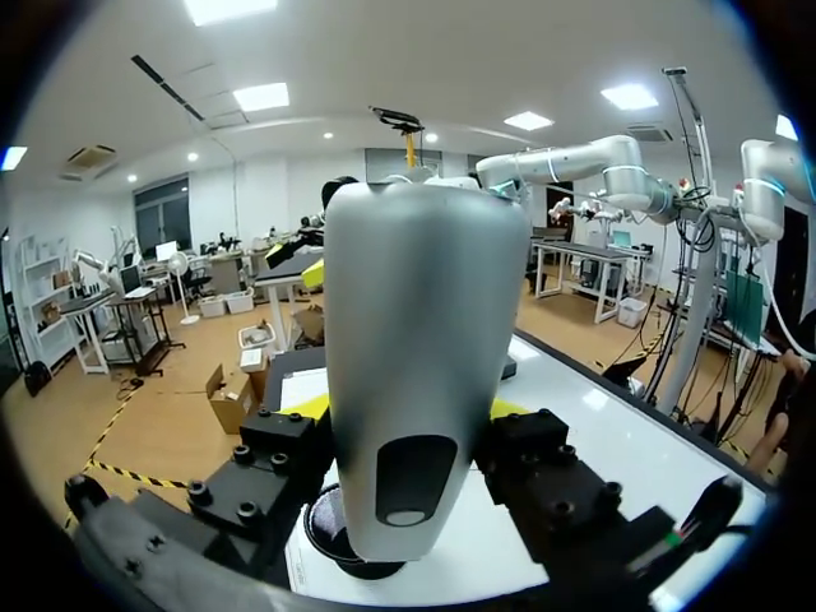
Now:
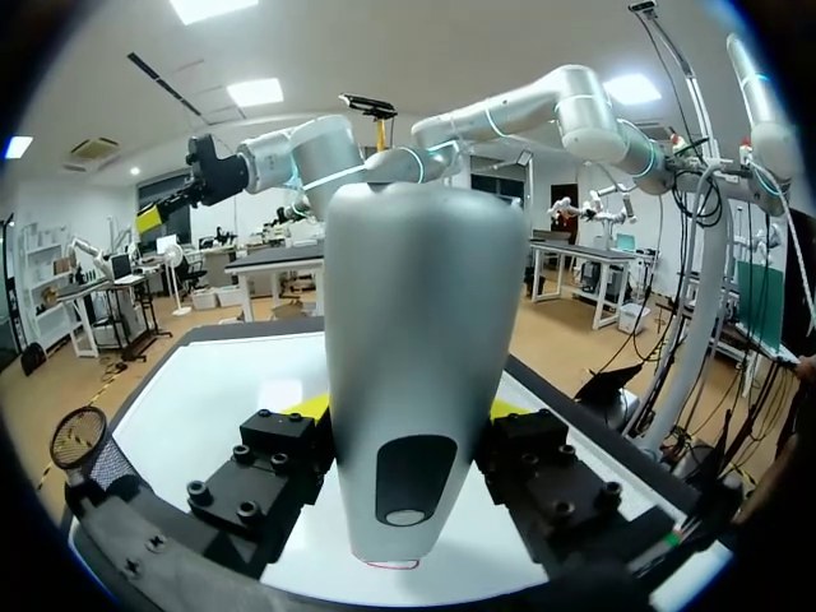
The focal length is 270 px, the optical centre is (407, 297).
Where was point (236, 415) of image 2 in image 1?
hidden
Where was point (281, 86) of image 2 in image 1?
[288, 90]
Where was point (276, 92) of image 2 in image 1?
[282, 96]
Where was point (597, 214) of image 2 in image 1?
[596, 214]
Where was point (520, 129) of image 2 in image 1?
[572, 179]
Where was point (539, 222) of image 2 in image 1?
[538, 219]
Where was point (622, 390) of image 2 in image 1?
[630, 378]
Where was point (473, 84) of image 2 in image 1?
[478, 90]
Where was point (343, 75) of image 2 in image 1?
[352, 80]
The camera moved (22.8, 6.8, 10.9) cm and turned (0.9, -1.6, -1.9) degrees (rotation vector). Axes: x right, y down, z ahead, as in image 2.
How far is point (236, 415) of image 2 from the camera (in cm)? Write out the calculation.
Match in image 1: hidden, so can't triangulate
Depth by eye ~ 26.4 cm
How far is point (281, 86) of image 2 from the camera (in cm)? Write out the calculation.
Match in image 1: (288, 90)
Lens distortion: too large to triangulate
Depth by eye ~ 204.0 cm
